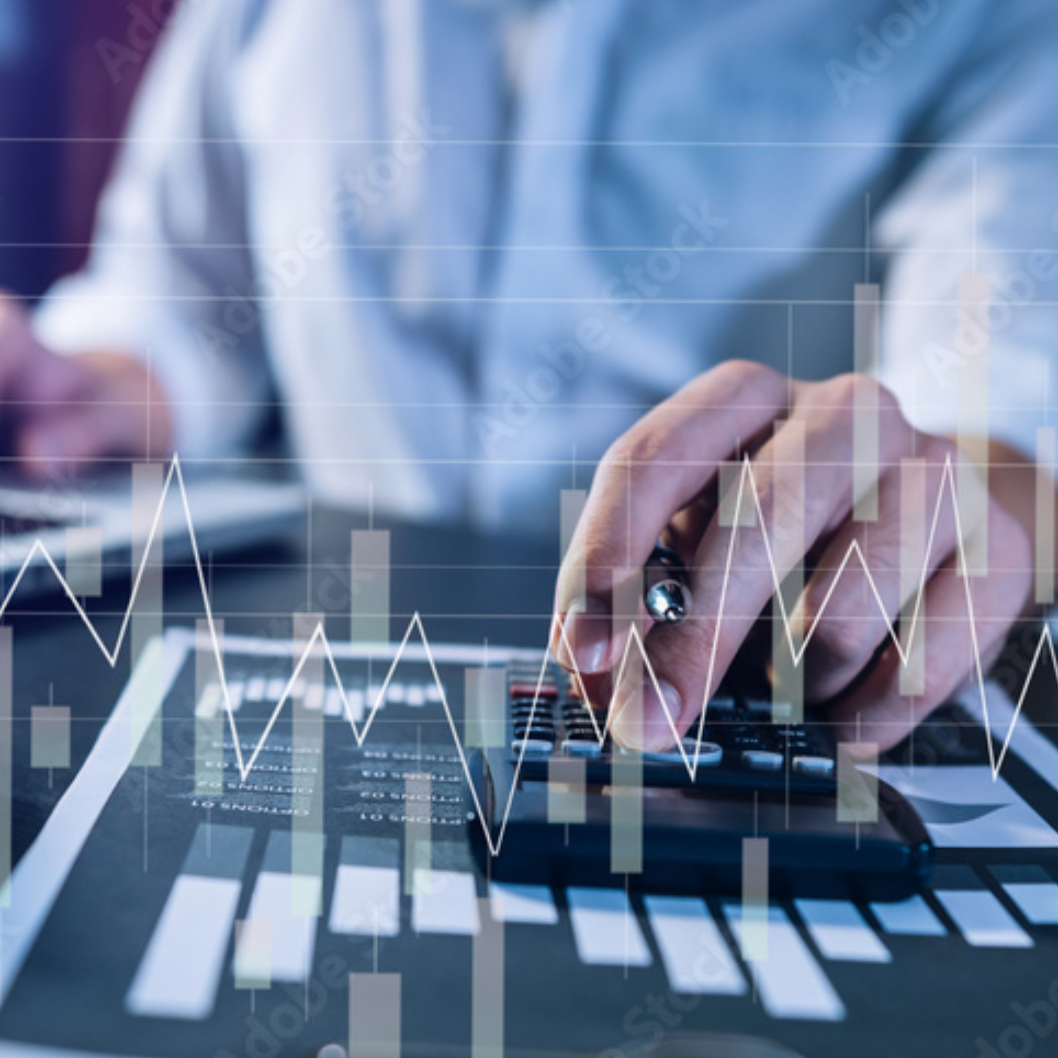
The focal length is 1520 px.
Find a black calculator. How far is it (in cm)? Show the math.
Position in the image: (690, 804)
Edge pixels: (475, 778), (927, 835)
Size in the image = √((927 - 475)² + (835 - 778)²) = 456 px
Physical size ≈ 8.8 cm
Depth = focal length · physical size / size in the image = 1520 · 8.8 / 456 = 29.3 cm
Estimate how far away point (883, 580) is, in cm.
38.8
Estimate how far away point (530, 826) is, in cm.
28.6
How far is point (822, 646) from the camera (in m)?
0.378
